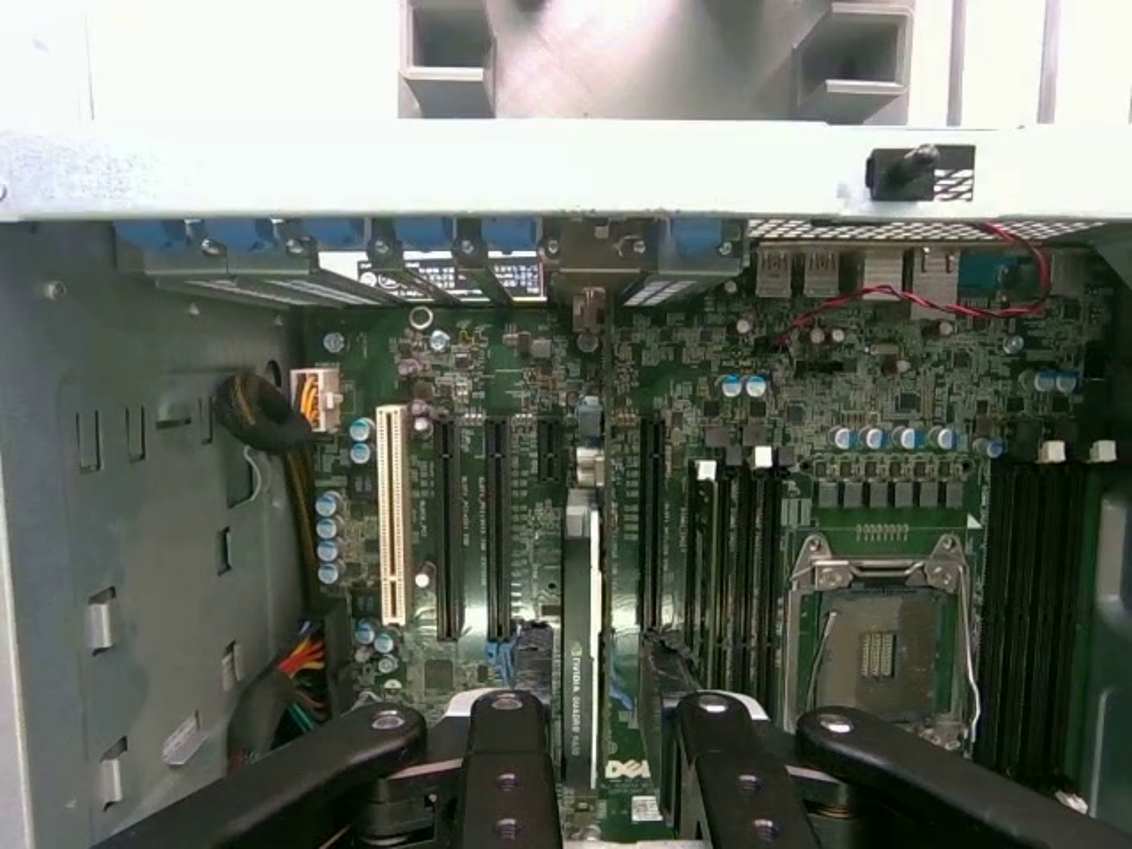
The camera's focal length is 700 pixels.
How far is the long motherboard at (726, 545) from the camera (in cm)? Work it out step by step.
Real size ≈ 30.4 cm
Opposite edges: (328, 594), (1067, 504)
Size in pixels = √((1067 − 328)² + (594 − 504)²) = 744 px
Depth = focal length × real size ÷ size in pixels = 700 × 30.4 ÷ 744 = 28.6 cm
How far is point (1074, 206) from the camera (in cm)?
12.5
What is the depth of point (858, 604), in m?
0.285
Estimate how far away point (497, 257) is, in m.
0.166
